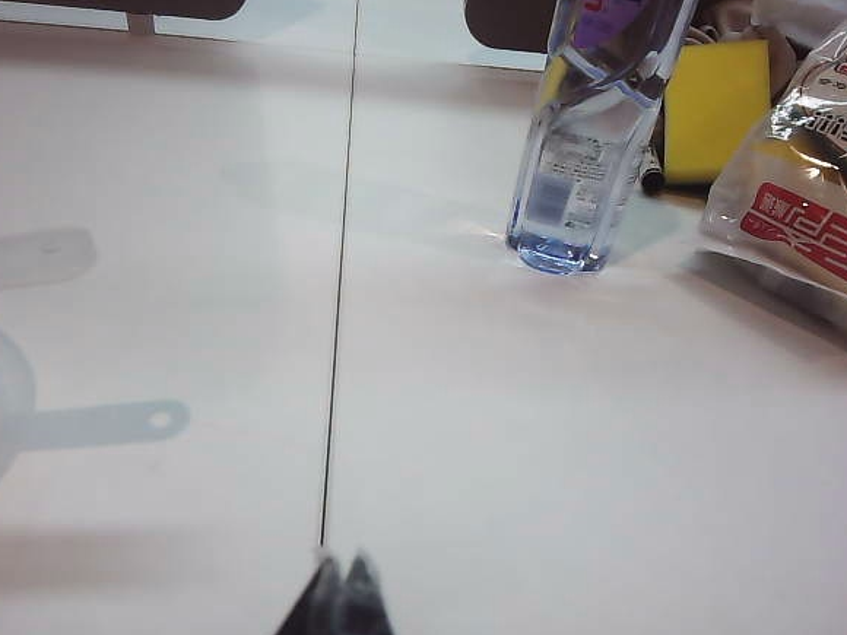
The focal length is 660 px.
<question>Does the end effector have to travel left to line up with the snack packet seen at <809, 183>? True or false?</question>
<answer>False</answer>
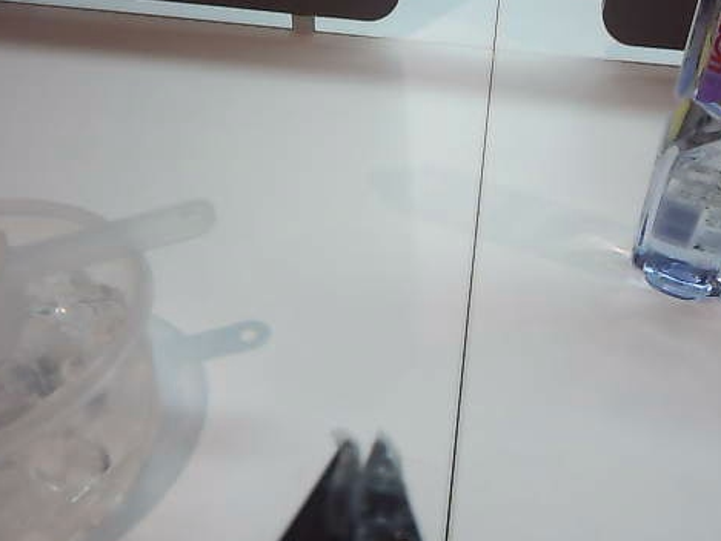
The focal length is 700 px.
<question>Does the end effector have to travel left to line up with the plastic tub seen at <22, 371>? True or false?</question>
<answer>True</answer>
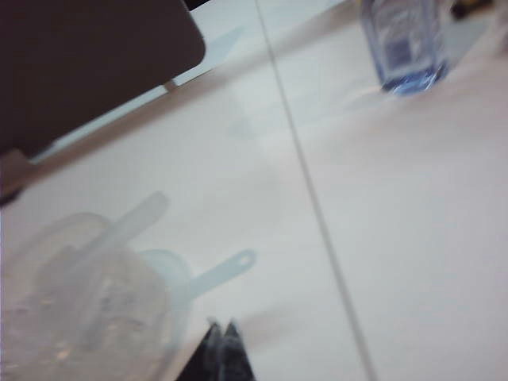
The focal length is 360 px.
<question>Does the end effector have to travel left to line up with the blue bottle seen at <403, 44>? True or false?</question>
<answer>False</answer>
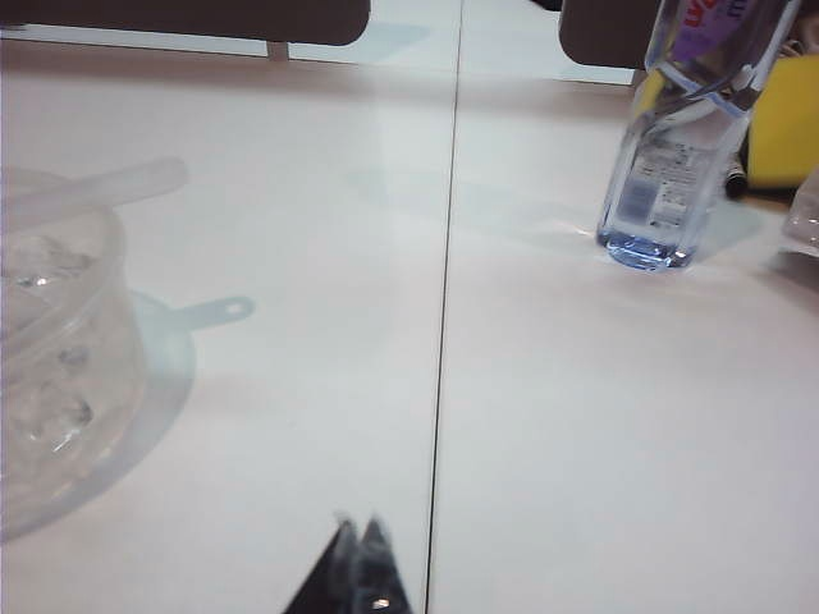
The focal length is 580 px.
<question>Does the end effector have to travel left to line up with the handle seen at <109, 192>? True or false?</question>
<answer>True</answer>
